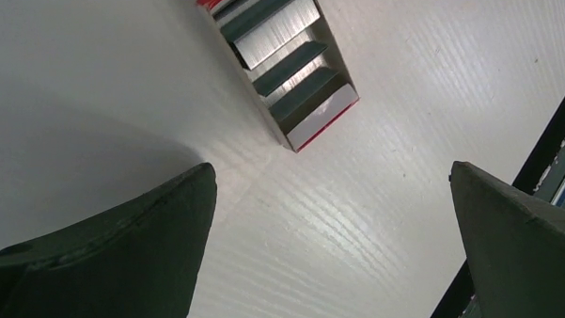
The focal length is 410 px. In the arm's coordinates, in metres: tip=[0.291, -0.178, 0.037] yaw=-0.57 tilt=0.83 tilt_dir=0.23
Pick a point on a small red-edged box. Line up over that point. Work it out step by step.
Small red-edged box: at (263, 13)
Where the gripper would land: (299, 153)
Error right in the picture ≈ -0.012 m
Error up in the picture ≈ 0.055 m
Picture right, in the arm's axes = (cos(yaw), sin(yaw)) = (cos(-0.57), sin(-0.57)) = (0.842, -0.540)
Picture up, in the arm's axes = (-sin(yaw), cos(yaw)) = (0.540, 0.842)
Move = error right · picture right + error up · picture up = -0.012 · (0.842, -0.540) + 0.055 · (0.540, 0.842) = (0.020, 0.053) m
New position = tip + move = (0.291, -0.178) + (0.020, 0.053) = (0.311, -0.125) m
Distance to move = √(0.020² + 0.053²) = 0.057 m
Already lined up (within 0.02 m)? 0.057 ≥ 0.02, so no
